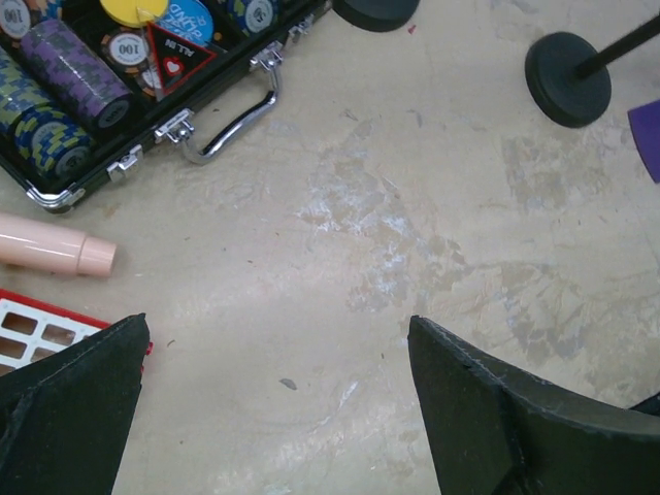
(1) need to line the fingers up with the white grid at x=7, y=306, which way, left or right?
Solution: Left.
